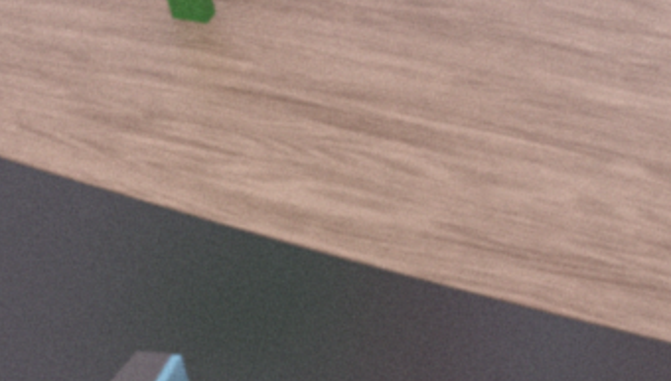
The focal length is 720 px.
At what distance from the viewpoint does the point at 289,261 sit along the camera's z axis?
0.24 metres

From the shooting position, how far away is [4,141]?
1.36 m

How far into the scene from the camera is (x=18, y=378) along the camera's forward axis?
22.9 centimetres

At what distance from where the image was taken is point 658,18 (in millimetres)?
1376

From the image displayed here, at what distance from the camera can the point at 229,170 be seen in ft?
4.05
